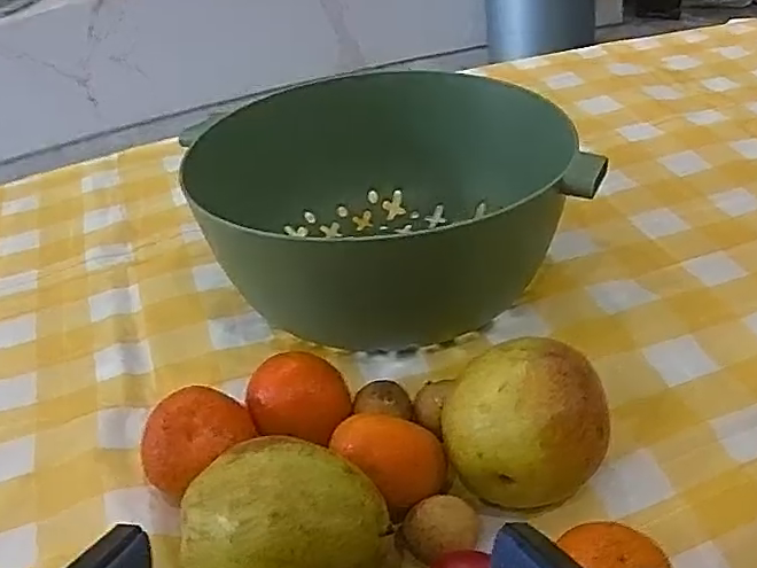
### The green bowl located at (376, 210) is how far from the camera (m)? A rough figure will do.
0.46 m, roughly.

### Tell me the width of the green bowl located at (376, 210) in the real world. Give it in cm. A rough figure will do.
roughly 18 cm

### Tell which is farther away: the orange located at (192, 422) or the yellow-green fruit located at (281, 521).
The orange is further away.

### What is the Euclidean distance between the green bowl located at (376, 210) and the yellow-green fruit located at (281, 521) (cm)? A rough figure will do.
I get 24 cm.

